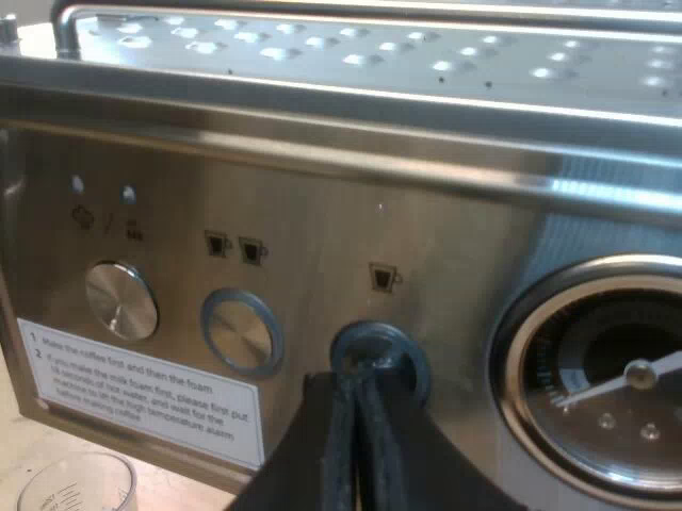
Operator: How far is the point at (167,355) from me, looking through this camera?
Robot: about 14.5 centimetres
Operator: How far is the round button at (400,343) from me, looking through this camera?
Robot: about 12.0 centimetres
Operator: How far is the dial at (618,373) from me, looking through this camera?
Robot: about 11.1 centimetres
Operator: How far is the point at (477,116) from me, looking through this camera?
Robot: about 9.9 centimetres
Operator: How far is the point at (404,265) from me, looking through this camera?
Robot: about 11.3 centimetres
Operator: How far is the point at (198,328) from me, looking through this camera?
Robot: about 13.8 centimetres
